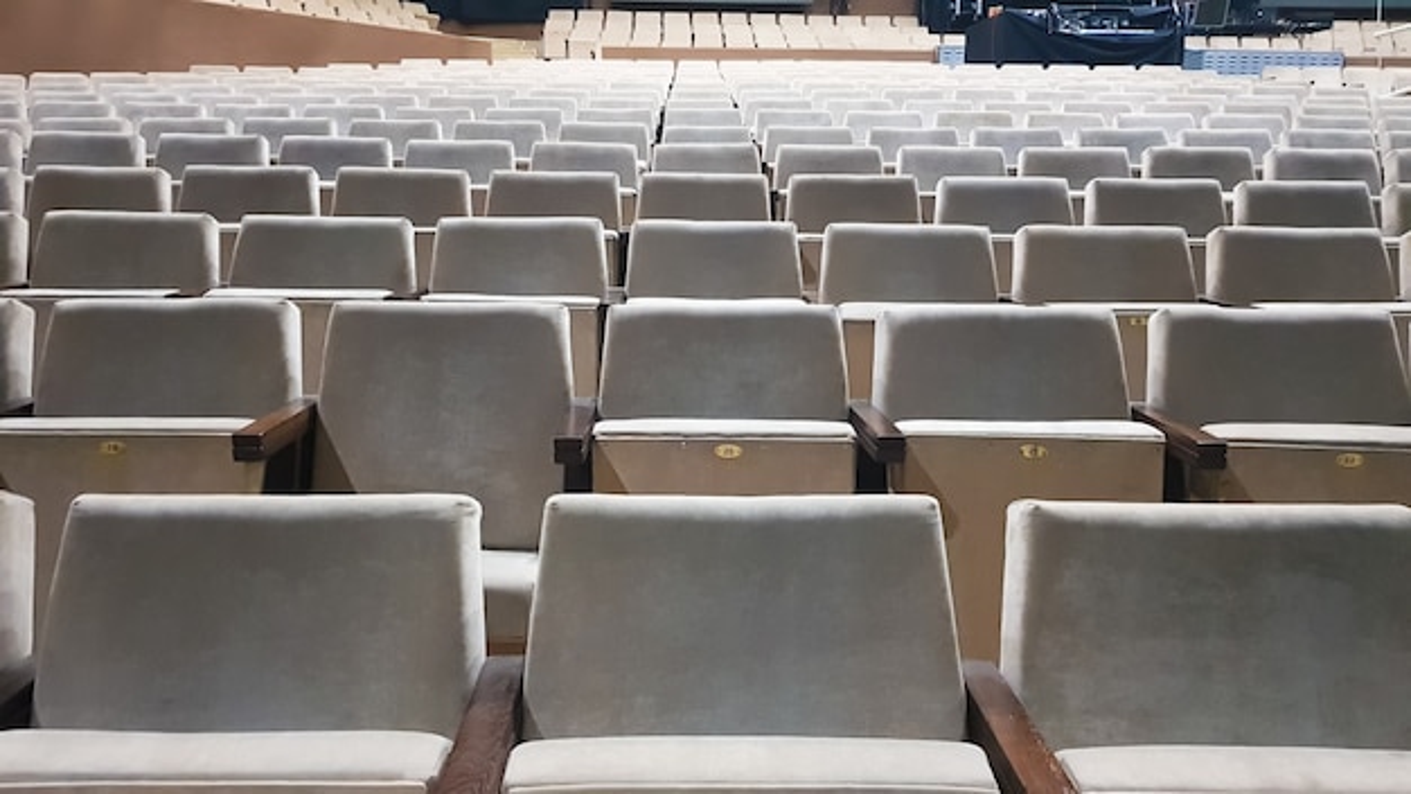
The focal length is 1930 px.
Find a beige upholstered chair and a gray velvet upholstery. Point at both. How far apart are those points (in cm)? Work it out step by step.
Beige upholstered chair: at (1008, 427), depth ~ 328.3 cm
Gray velvet upholstery: at (264, 616), depth ~ 255.9 cm
Gap across the image ~ 112.7 cm
Depth gap = 328.3 - 255.9 = 72.4 cm
Distance = sqrt(gap across the image**2 + depth gap**2) = sqrt(112.7**2 + 72.4**2) = 134.0 cm
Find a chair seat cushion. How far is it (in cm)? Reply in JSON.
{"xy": [1035, 429], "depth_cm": 327.6}
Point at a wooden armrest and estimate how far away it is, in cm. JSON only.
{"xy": [1184, 440], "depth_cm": 329.1}
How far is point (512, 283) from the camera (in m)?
4.423
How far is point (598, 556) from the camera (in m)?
2.547
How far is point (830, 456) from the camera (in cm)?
327.0
